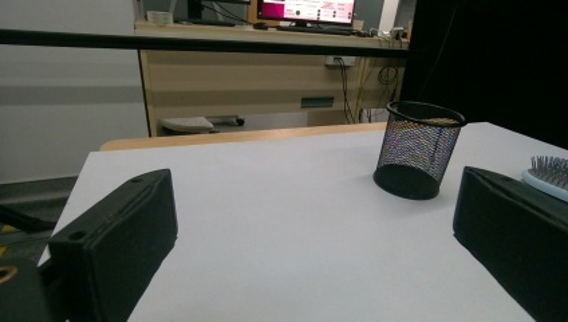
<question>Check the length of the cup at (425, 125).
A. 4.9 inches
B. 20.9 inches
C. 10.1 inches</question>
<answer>A</answer>
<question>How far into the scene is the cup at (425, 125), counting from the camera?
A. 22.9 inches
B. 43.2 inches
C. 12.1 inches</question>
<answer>C</answer>
